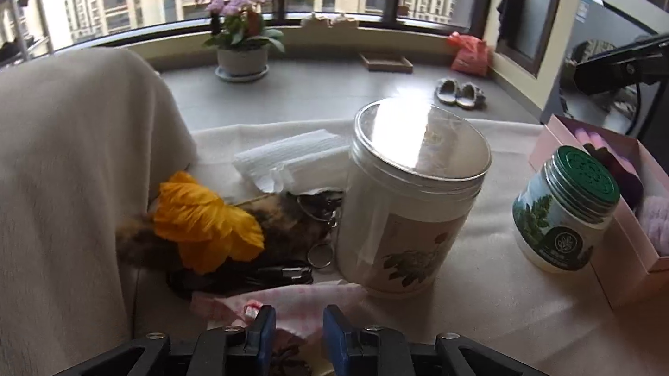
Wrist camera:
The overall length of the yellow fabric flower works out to 57 millimeters.
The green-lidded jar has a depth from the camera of 188 millimeters.
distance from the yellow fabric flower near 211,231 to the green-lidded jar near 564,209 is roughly 228 millimeters
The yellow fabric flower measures 40 millimeters across.
